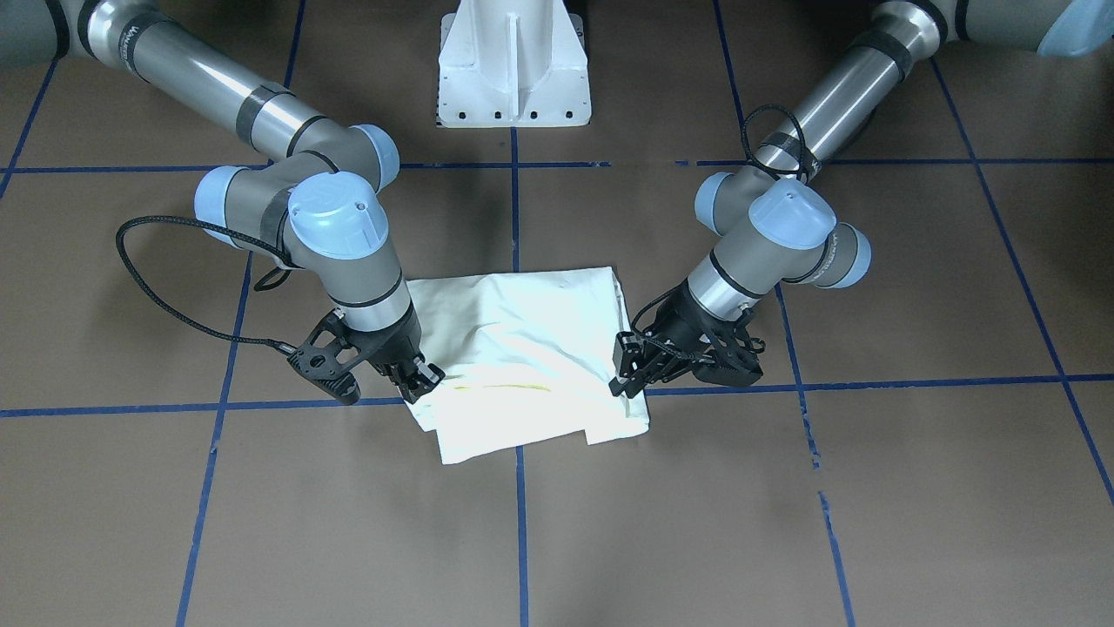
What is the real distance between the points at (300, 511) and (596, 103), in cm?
79.2
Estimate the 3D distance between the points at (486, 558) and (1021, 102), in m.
1.243
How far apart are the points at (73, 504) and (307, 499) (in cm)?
28.8
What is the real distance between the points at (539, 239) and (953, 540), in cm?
70.1
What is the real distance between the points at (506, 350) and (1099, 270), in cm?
96.1
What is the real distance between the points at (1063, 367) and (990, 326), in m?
0.110
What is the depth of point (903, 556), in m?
0.768
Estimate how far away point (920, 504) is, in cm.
79.5
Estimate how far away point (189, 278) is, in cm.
88.4
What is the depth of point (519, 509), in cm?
77.2
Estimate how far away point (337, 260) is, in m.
0.532
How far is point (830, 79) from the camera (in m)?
0.759
